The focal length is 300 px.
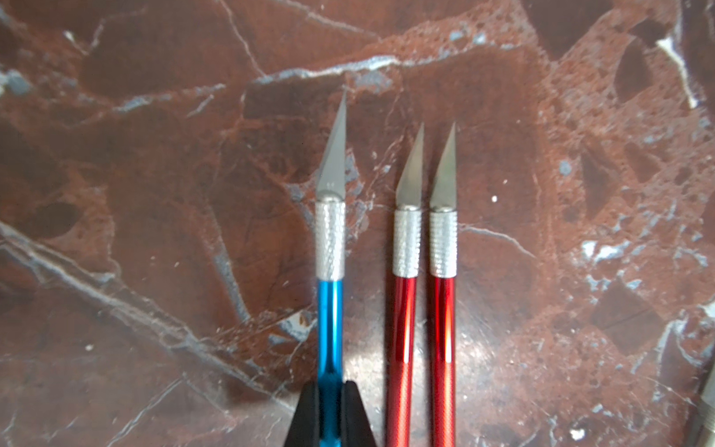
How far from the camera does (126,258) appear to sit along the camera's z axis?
8.3cm

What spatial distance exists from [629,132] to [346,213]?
10.3 cm

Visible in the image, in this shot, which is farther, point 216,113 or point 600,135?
point 600,135

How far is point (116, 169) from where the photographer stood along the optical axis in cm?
8.0

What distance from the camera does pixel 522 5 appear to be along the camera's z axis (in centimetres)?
9.9

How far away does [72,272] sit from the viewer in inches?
3.17

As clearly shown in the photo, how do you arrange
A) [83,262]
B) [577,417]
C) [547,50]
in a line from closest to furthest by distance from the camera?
[83,262]
[547,50]
[577,417]

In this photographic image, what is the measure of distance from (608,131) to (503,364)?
0.280 ft

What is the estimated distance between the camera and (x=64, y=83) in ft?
0.24

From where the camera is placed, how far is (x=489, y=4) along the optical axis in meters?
0.10

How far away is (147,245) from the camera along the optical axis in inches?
3.32

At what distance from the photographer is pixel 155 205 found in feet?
0.27

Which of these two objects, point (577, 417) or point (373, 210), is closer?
point (373, 210)

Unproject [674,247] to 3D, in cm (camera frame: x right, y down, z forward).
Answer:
(11.9, 0.9, 12.5)

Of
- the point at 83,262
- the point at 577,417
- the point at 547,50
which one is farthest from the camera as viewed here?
the point at 577,417

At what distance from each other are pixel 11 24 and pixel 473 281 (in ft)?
0.50

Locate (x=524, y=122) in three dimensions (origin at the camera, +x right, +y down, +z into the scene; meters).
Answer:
(0.055, -0.031, 0.105)

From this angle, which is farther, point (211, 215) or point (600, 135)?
point (600, 135)

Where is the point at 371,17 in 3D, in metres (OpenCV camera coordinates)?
(0.004, -0.057, 0.089)

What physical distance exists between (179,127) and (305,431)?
0.277 feet

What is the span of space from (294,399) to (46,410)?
0.08 metres

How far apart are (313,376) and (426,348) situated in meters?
0.04

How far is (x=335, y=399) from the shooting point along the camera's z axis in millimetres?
87
